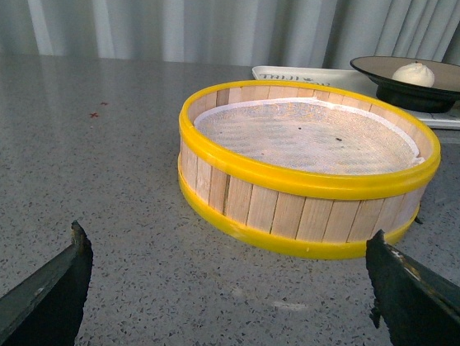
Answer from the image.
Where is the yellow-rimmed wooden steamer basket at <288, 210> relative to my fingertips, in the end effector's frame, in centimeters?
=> Move the gripper 5.2 centimeters to the right, 5.6 centimeters down and 10.0 centimeters forward.
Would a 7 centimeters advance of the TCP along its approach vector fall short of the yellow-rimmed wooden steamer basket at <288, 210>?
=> yes
